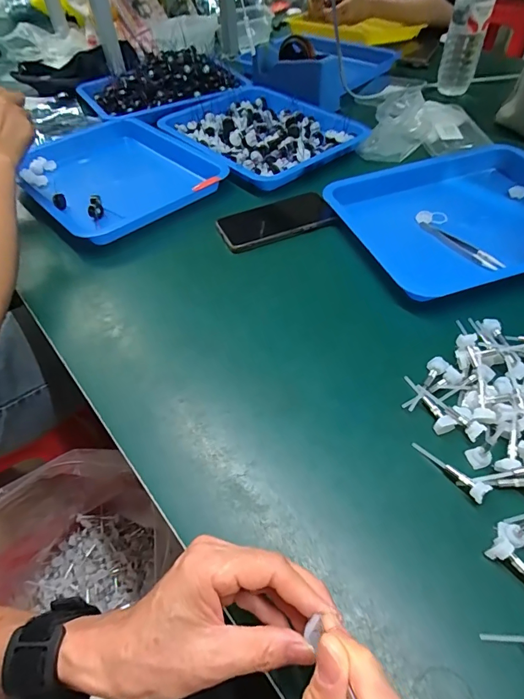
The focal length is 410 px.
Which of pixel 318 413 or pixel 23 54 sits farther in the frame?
pixel 23 54

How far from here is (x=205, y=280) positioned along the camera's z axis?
51.3 centimetres

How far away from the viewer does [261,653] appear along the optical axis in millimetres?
218

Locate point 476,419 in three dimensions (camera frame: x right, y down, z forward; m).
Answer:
(0.191, 0.062, 0.361)

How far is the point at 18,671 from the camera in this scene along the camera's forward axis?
233 mm

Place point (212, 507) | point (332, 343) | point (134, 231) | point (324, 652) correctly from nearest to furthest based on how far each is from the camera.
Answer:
point (324, 652), point (212, 507), point (332, 343), point (134, 231)

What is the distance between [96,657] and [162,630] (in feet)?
0.144

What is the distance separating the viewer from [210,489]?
0.343 metres

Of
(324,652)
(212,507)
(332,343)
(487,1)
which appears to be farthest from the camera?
(487,1)

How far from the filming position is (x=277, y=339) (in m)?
0.454

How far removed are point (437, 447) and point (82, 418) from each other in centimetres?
55.5

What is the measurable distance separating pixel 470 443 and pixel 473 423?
0.018m

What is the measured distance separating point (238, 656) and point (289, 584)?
0.044 metres

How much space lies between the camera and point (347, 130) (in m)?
0.684

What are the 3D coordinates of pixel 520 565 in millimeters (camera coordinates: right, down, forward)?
(183, 153, 289)

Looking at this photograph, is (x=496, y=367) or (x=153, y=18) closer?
(x=496, y=367)

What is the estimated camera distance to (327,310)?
0.480 meters

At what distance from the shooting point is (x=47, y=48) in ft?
3.292

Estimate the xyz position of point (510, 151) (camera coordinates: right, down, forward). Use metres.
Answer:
(0.376, -0.300, 0.615)

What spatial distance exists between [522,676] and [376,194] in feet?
1.854

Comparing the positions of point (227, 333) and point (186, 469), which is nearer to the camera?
point (186, 469)

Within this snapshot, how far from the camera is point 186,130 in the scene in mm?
773

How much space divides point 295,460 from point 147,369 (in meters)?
0.184
